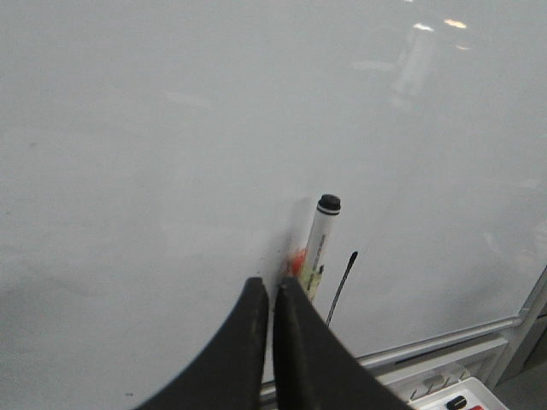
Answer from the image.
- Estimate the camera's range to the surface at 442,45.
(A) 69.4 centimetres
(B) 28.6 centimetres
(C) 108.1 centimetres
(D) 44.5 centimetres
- B
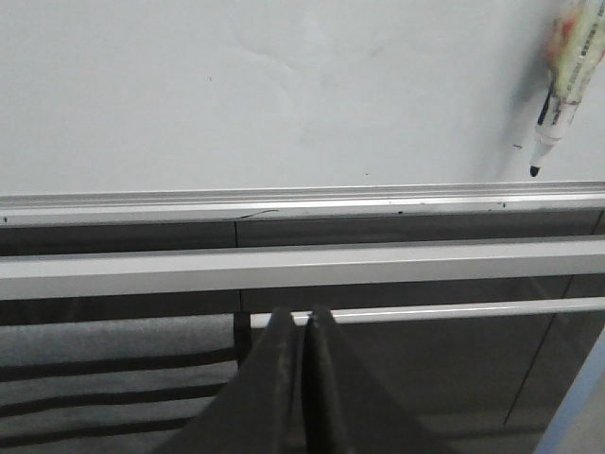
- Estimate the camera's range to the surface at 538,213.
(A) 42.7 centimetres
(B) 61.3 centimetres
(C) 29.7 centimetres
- C
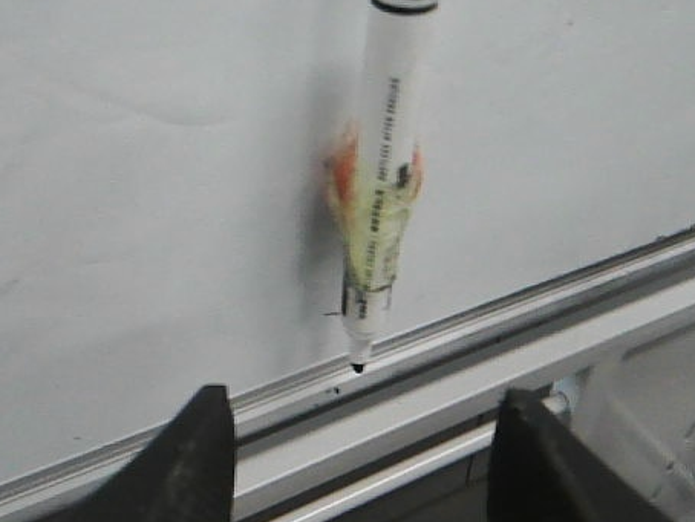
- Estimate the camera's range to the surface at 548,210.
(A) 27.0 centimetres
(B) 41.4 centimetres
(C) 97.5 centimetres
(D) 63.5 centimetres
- A
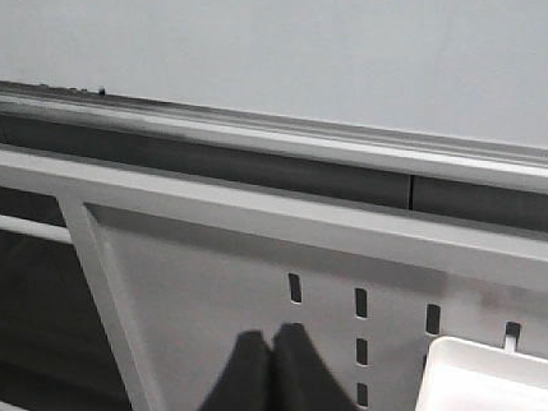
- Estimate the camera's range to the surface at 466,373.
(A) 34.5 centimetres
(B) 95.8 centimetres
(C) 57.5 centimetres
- A
